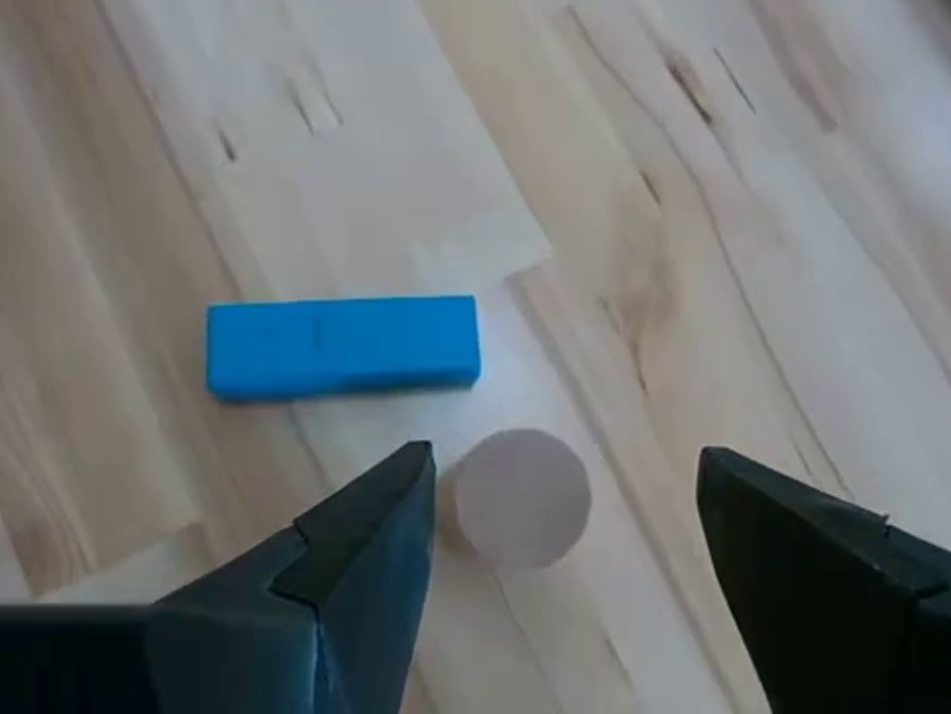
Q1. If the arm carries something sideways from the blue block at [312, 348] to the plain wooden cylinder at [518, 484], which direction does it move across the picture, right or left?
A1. right

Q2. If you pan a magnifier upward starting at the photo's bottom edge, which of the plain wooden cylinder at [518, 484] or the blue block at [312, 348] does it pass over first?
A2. the plain wooden cylinder

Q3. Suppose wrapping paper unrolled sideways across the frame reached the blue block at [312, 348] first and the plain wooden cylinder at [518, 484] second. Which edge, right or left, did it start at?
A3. left

